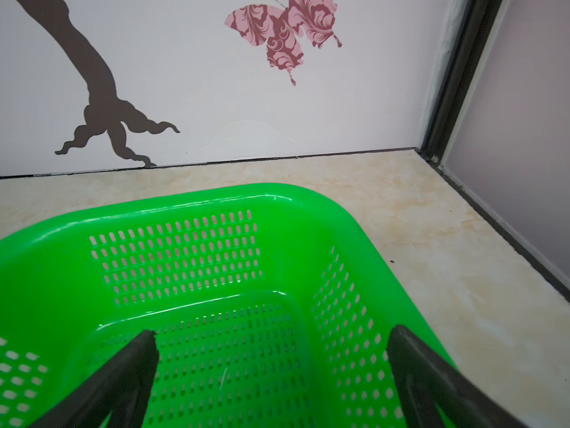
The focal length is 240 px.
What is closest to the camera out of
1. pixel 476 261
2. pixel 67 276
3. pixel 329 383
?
pixel 329 383

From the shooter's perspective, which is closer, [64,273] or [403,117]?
[64,273]

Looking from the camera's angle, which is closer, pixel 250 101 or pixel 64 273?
pixel 64 273

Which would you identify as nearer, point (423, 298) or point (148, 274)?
point (148, 274)

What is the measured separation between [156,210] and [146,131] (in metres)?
0.34

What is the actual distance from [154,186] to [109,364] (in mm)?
364

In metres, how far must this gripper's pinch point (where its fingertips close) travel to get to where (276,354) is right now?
0.11

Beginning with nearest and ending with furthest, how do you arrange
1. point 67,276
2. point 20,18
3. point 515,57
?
point 67,276, point 515,57, point 20,18

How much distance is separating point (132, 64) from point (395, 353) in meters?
0.50

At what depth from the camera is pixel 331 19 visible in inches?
14.52

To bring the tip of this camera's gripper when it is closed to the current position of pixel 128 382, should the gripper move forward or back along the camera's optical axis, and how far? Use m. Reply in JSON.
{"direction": "back", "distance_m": 0.020}

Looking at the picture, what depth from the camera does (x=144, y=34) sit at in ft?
1.18

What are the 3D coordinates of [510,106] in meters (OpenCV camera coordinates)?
(0.293, -0.132, 0.322)

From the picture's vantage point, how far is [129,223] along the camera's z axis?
183 millimetres

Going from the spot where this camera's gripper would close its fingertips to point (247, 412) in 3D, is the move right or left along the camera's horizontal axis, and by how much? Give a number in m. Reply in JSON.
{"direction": "left", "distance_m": 0.020}

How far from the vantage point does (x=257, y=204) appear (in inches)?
7.49

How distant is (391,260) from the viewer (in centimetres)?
26.3

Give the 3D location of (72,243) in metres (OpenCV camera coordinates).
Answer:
(-0.168, 0.021, 0.181)

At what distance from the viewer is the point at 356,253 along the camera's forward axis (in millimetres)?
151

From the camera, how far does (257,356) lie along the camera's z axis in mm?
192

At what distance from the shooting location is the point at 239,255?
209 millimetres

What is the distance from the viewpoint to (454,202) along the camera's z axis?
0.33 metres

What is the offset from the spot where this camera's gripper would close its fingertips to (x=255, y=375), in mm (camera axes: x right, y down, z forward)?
(-16, 66, 87)

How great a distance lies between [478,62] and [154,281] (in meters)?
0.51

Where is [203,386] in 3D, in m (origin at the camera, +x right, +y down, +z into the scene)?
(-0.061, 0.119, 0.179)

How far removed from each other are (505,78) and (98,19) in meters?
0.59

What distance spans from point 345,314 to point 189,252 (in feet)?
0.42
